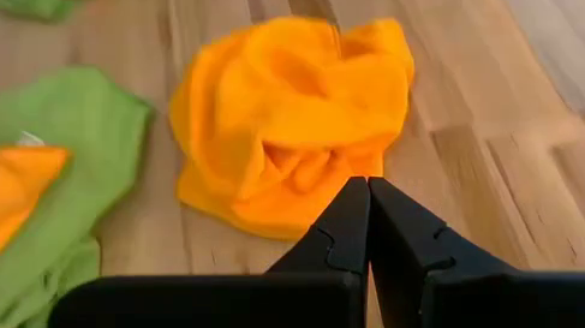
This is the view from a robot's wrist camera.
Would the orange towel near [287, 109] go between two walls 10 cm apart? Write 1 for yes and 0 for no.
0

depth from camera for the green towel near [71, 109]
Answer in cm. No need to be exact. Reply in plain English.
That's 35 cm.

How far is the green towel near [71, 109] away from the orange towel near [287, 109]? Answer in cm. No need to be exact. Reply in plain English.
I'd say 21 cm.

